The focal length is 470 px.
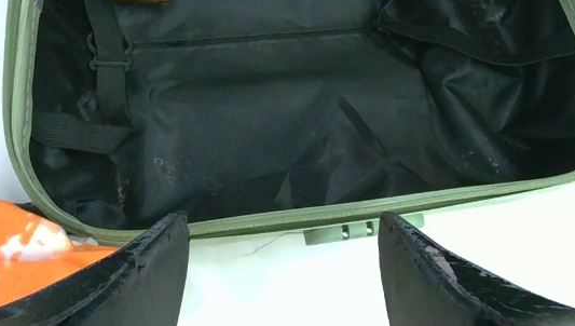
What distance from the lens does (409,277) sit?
111 millimetres

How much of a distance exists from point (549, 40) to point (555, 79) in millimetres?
32

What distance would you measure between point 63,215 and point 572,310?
250 millimetres

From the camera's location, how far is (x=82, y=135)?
0.32m

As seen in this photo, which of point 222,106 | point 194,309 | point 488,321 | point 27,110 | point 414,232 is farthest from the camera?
point 222,106

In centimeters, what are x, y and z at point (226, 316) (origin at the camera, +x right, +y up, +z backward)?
(-4.7, -11.7, -35.2)

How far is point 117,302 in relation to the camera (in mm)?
87

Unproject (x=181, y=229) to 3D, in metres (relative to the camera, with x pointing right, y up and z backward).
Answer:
(-0.031, -0.020, -0.138)

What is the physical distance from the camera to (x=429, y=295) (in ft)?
0.31

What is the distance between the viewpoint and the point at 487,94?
40.6cm

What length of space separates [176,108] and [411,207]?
20.8 centimetres

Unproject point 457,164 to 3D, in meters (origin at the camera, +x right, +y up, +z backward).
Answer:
(0.140, -0.001, -0.384)

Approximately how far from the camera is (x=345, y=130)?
15.17 inches

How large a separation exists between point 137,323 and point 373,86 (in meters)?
0.34

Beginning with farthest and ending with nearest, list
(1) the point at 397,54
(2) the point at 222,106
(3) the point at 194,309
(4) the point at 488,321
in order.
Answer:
(1) the point at 397,54 > (2) the point at 222,106 > (3) the point at 194,309 > (4) the point at 488,321

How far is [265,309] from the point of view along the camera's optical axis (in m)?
0.36

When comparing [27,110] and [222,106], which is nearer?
[27,110]

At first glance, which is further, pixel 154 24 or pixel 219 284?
pixel 154 24

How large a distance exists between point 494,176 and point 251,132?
0.654 ft

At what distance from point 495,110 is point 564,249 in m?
0.13

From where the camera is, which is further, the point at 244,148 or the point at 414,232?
the point at 244,148

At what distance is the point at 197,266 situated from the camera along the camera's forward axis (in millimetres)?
363

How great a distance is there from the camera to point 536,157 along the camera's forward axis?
0.38 meters
